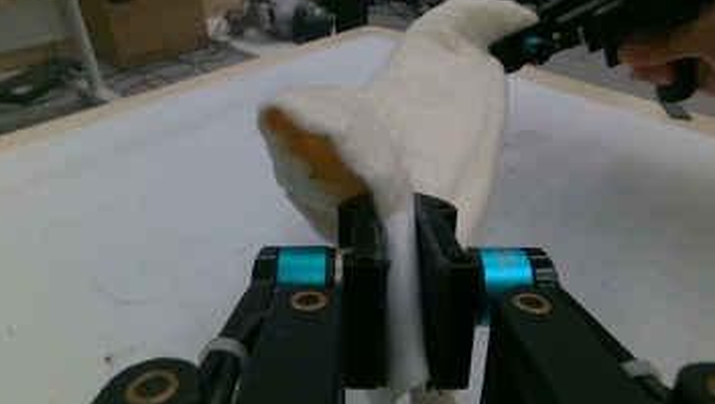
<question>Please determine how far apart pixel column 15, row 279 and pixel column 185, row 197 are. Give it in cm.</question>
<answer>10.9 cm</answer>
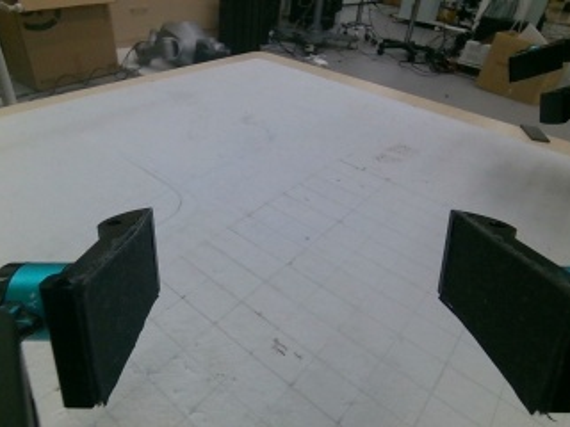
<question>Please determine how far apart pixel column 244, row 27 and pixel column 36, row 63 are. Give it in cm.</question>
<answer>139.0 cm</answer>
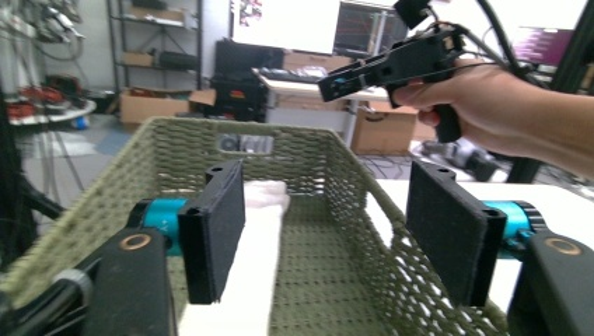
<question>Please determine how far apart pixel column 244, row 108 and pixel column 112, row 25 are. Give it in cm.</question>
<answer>141.2 cm</answer>
